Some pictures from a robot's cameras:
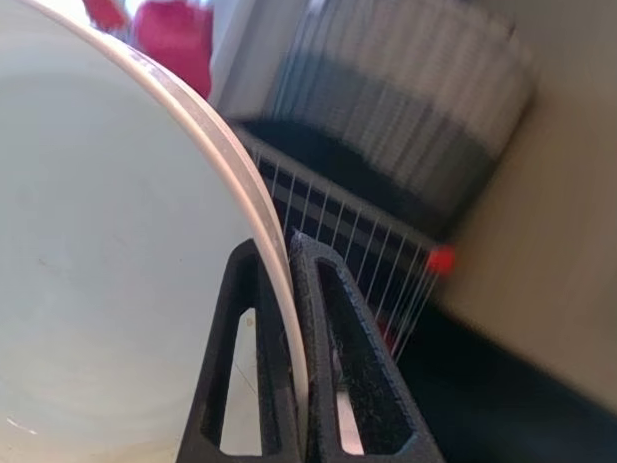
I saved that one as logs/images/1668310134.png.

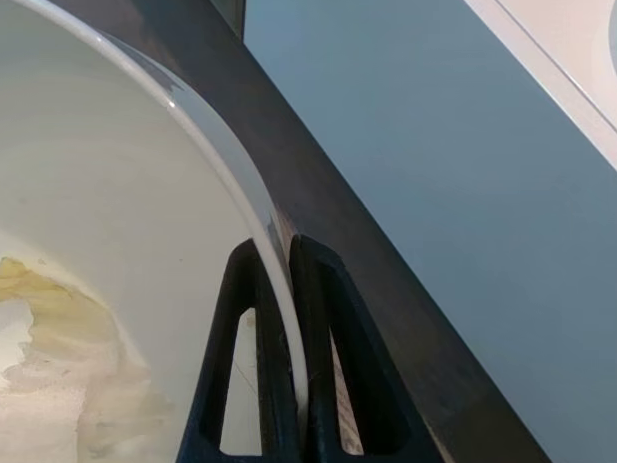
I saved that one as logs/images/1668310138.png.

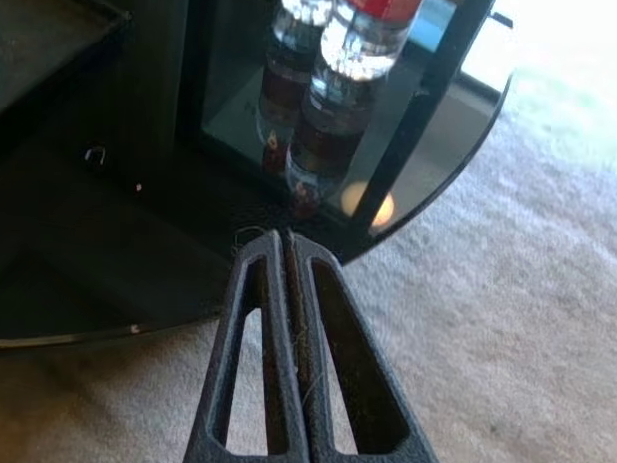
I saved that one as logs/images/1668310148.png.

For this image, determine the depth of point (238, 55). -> approximately 52.3 cm
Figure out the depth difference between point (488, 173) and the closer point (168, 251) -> approximately 80.1 cm
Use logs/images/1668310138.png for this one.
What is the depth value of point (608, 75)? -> approximately 42.0 cm
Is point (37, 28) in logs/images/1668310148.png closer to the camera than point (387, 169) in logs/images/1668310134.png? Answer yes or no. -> yes
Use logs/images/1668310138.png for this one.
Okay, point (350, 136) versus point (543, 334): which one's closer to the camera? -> point (543, 334)
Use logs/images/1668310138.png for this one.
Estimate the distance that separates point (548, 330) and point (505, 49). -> approximately 22.2 cm
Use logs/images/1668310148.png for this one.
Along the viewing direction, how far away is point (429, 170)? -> approximately 49.8 cm
